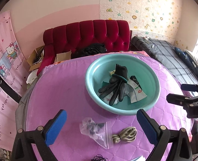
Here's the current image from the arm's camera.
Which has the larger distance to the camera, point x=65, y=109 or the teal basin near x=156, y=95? point x=65, y=109
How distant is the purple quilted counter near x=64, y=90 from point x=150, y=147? 42.5 centimeters
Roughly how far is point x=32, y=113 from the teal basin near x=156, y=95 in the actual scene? 49.4 centimeters
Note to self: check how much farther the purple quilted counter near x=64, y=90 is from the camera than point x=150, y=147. 17.0 centimeters
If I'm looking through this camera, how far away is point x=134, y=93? 29.0 centimeters
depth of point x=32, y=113 26.4 centimeters
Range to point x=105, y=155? 18.6 centimeters
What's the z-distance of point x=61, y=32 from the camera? 89.6 centimeters
